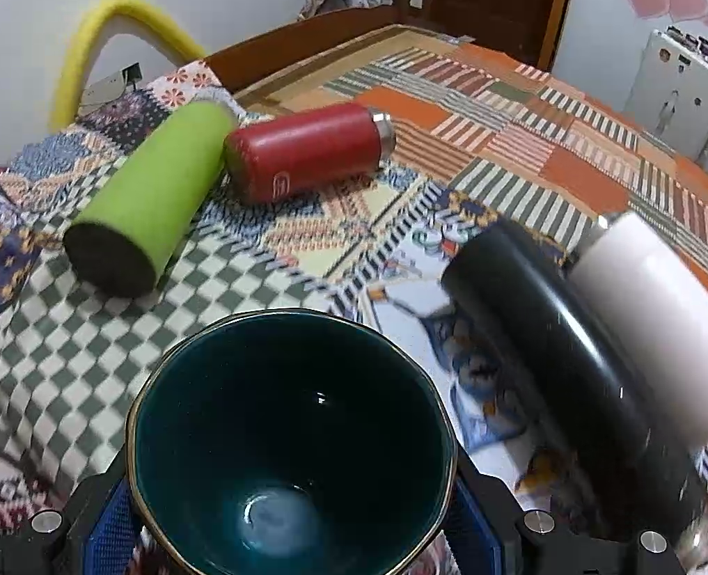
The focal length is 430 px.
Of pixel (450, 170) and pixel (640, 462), which has the smaller depth?
Pixel (640, 462) is closer.
Which sits further from the lens, pixel (436, 320) or pixel (592, 95)?
Pixel (592, 95), I'd say.
What's the range from the camera to pixel (172, 194)? A rough figure will do.
241 mm or so.
Guess how far pixel (278, 490) is from the lens. A rough figure will do.
Depth: 127 mm.
From the camera, how far is pixel (466, 60)? A rough figure will do.
Around 1045 mm.
